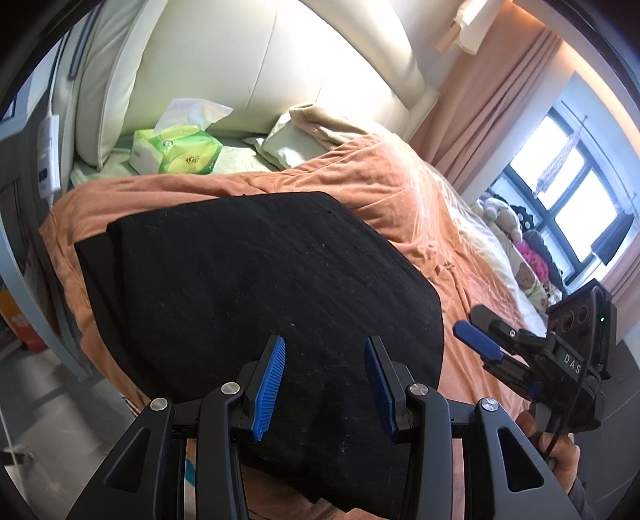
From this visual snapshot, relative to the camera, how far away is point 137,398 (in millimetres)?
120

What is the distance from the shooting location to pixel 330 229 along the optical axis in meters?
0.25

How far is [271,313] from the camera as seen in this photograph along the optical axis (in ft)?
0.47

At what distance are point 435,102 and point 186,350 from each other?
1728 mm

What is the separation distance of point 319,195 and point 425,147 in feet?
4.59

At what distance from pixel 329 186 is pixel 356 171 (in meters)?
0.06

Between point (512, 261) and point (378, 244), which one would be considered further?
point (512, 261)

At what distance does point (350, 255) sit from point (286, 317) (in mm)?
110

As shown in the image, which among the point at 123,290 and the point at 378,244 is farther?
the point at 378,244

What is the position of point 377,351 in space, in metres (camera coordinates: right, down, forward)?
(0.024, 0.031, 0.101)

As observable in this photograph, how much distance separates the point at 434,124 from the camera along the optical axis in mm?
1203

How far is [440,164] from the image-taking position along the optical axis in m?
1.30

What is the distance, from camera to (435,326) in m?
0.23

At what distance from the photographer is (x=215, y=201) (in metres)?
0.19

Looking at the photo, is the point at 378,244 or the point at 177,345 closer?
the point at 177,345

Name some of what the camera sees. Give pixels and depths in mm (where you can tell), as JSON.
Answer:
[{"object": "green tissue box", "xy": [176, 152], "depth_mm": 256}, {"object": "cream headboard", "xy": [248, 72], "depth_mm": 321}, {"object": "window", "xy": [560, 192]}, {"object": "orange blanket", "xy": [392, 192], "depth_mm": 451}, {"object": "pillow", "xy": [296, 140], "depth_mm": 464}, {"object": "black pants", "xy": [260, 304], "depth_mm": 143}]

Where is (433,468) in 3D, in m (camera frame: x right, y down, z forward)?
(0.027, 0.045, 0.041)

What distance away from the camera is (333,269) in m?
0.20
